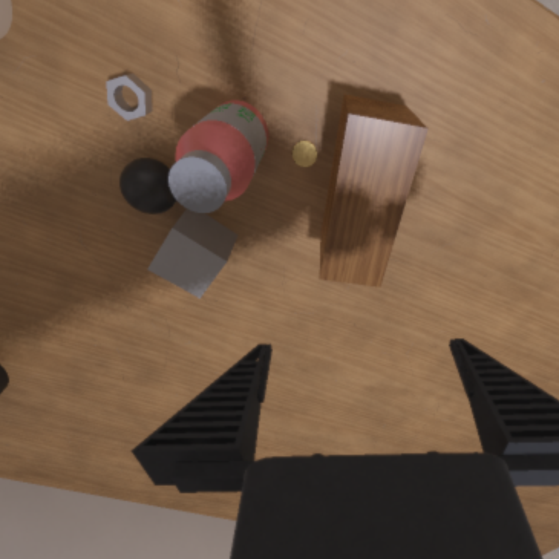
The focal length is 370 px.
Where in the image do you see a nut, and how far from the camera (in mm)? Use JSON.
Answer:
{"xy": [120, 101], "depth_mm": 301}

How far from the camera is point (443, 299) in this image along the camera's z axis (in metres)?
0.371

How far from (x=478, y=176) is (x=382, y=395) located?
0.290 metres

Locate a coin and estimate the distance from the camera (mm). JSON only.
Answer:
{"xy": [304, 153], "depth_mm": 308}

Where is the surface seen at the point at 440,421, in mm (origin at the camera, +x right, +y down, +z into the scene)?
(226, 199, 481)

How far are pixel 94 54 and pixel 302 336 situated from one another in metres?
0.297

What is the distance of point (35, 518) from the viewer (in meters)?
0.619

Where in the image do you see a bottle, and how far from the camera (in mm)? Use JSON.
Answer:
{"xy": [218, 156], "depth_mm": 215}

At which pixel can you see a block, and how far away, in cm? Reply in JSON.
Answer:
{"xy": [368, 189], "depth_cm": 24.3}

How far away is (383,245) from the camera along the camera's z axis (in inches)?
10.37

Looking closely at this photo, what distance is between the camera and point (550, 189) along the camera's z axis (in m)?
0.298

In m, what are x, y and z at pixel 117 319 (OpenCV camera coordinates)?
(-0.172, 0.045, 0.432)

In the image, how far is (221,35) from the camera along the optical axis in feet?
0.904

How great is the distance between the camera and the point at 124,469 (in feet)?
2.004

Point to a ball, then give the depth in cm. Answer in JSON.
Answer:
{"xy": [147, 186], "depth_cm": 29.8}

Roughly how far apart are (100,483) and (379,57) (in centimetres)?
71.9

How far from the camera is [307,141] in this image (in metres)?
0.303

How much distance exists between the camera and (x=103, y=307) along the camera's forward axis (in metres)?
0.424
